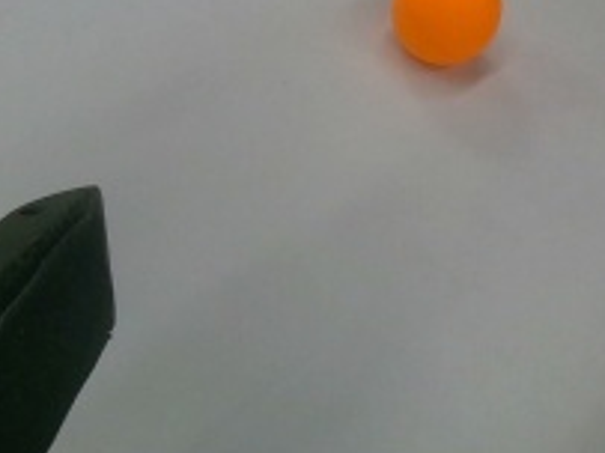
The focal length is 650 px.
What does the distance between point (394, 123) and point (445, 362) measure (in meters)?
0.086

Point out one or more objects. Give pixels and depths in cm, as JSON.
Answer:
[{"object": "orange ball", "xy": [448, 7], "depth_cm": 21.6}]

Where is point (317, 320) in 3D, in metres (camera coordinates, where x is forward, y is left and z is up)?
(0.183, -0.004, -0.026)

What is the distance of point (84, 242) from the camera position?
0.285ft

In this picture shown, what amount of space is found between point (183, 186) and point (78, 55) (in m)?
0.067

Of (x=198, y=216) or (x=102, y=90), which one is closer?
(x=198, y=216)

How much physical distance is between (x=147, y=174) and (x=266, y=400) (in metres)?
0.079

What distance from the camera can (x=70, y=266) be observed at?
8.4 centimetres

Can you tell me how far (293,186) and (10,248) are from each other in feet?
0.437

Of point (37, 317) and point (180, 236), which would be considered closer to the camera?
point (37, 317)

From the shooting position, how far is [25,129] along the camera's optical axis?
0.206m

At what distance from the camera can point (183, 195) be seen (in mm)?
199

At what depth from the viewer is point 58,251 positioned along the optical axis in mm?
81

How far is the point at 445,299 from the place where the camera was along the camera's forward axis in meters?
0.191

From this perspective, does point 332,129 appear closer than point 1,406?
No

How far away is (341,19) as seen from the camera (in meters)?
0.251

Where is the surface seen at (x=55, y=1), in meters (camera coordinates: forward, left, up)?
(0.237, 0.092, 0.084)

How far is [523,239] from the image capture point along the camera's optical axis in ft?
0.671
